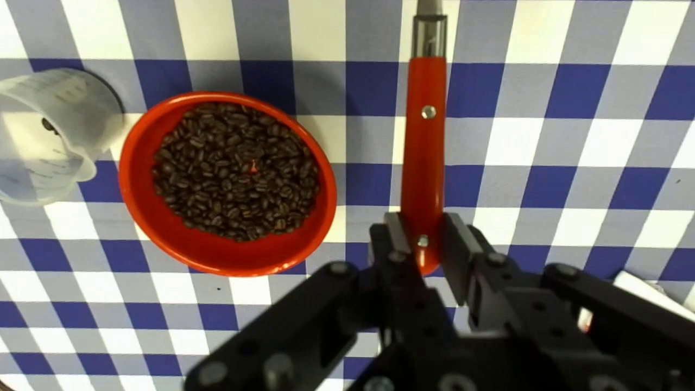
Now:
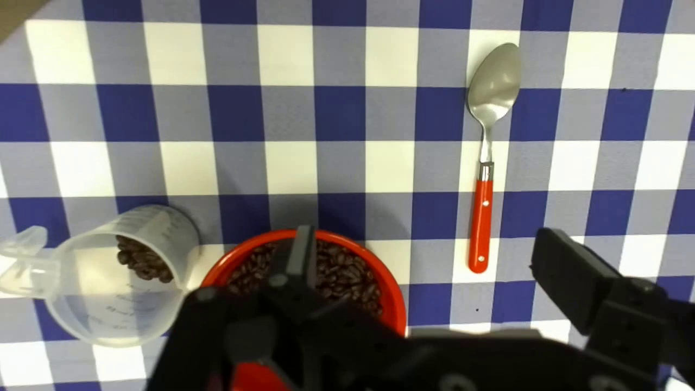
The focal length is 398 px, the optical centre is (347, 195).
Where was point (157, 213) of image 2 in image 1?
[67, 78]
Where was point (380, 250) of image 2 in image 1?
[313, 126]
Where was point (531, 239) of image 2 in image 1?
[478, 120]
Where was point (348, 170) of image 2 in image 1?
[271, 33]
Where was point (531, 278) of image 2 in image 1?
[478, 163]
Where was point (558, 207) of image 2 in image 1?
[516, 84]
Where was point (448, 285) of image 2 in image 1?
[388, 166]
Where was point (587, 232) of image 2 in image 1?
[547, 114]
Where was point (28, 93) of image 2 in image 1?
out of view
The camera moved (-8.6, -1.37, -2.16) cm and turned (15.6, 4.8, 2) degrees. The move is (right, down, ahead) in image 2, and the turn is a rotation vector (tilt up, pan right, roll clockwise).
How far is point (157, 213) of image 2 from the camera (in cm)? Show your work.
In image 1: (67, 78)
Lens distortion: small
With the camera's turn undone = (67, 78) rotated by (-15.6, -4.8, -2) degrees = (24, 196)
Disparity in x = 24 - 157 = -133 px
Pixels from centre = 24 - 347 = -323 px
Depth = (focal length * move right - pixels from centre * move ahead) / disparity = (398 * (-8.6) - (-323) * (-2.16)) / (-133) = (-3422.8 - 697.68) / (-133) = -4120.48 / (-133) = 31.0 cm
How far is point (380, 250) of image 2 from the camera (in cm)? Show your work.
In image 1: (313, 126)
Lens distortion: small
With the camera's turn undone = (313, 126) rotated by (-15.6, -4.8, -2) degrees = (279, 237)
Disparity in x = 279 - 380 = -101 px
Pixels from centre = 279 - 347 = -68 px
Depth = (focal length * move right - pixels from centre * move ahead) / disparity = (398 * (-8.6) - (-68) * (-2.16)) / (-101) = (-3422.8 - 146.88) / (-101) = -3569.68 / (-101) = 35.3 cm
